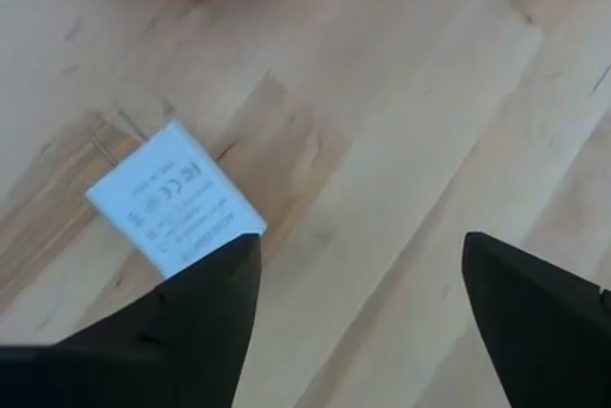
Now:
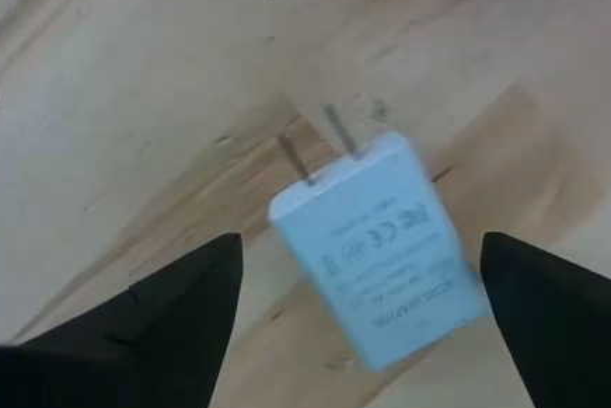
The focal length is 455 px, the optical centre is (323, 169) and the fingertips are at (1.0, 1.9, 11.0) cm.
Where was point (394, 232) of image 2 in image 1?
[179, 185]
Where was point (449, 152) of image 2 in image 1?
[228, 132]
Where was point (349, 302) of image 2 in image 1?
[156, 245]
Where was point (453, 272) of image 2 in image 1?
[231, 207]
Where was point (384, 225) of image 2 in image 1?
[171, 181]
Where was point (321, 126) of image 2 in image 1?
[124, 127]
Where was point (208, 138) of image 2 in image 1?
[35, 149]
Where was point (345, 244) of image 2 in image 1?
[143, 200]
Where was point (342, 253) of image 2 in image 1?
[142, 208]
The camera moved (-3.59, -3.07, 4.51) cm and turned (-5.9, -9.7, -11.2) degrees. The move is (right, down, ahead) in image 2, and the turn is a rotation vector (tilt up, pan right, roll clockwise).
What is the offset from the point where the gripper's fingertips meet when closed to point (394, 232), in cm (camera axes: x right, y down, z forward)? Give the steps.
In image 1: (179, 185)
Lens distortion: small
With the camera's turn undone = (179, 185) rotated by (5.9, 9.7, 11.2) degrees = (263, 119)
Disparity in x = 263 - 394 = -131 px
Pixels from centre = 263 - 323 = -60 px
Depth = (focal length · move right - pixels from centre · move ahead) / disparity = (455 · (-3.59) - (-60) · 4.51) / (-131) = (-1633.45 - (-270.6)) / (-131) = -1362.85 / (-131) = 10.4 cm
Right of the camera = (x - centre x) · depth / focal length = (394 - 323) · 10.4 / 455 = 1.6 cm
Down from the camera = (y - centre y) · depth / focal length = (232 - 169) · 10.4 / 455 = 1.4 cm
From the fingertips = (right, down, depth) - fingertips = (1.6, 1.4, 10.4) - (1.0, 1.9, 11.0) = (0.6, -0.5, -0.6) cm
Is that point where the fingertips would close? yes
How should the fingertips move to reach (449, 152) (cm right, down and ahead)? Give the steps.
In image 1: (228, 132)
Lens distortion: small
With the camera's turn undone = (228, 132) rotated by (5.9, 9.7, 11.2) degrees = (319, 75)
Disparity in x = 319 - 449 = -130 px
Pixels from centre = 319 - 323 = -4 px
Depth = (focal length · move right - pixels from centre · move ahead) / disparity = (455 · (-3.59) - (-4) · 4.51) / (-130) = (-1633.45 - (-18.04)) / (-130) = -1615.41 / (-130) = 12.4 cm
Right of the camera = (x - centre x) · depth / focal length = (449 - 323) · 12.4 / 455 = 3.4 cm
Down from the camera = (y - centre y) · depth / focal length = (152 - 169) · 12.4 / 455 = -0.5 cm
From the fingertips = (right, down, depth) - fingertips = (3.4, -0.5, 12.4) - (1.0, 1.9, 11.0) = (2.4, -2.4, 1.4) cm
Is that point where the fingertips would close? no
